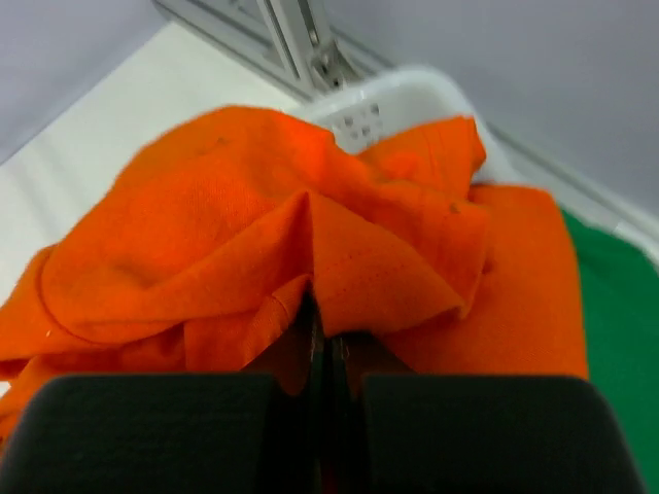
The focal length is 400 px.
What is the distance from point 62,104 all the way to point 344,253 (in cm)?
60.9

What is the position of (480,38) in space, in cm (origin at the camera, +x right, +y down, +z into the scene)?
(12.2, -17.7, 33.3)

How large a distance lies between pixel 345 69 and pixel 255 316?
32.7 cm

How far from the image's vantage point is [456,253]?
123 millimetres

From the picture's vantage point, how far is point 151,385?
3.4 cm

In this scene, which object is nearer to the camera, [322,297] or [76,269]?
[322,297]

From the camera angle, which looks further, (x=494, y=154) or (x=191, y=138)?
(x=494, y=154)

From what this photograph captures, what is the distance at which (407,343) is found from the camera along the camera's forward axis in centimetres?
10.9

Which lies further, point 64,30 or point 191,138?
point 64,30

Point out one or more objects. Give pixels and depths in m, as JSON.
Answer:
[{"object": "basket", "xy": [417, 91], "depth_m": 0.293}, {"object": "orange t-shirt", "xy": [206, 257], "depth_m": 0.116}]

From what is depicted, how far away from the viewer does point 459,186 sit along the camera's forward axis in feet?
0.47

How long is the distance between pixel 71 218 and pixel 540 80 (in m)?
0.50

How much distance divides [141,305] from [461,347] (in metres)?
0.09

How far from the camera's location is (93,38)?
52.1cm

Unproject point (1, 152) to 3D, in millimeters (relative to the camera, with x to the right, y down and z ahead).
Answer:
(-441, -131, 530)

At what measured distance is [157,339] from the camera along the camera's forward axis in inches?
4.94

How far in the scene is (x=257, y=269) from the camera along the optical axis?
0.379ft

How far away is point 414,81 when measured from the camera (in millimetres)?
290
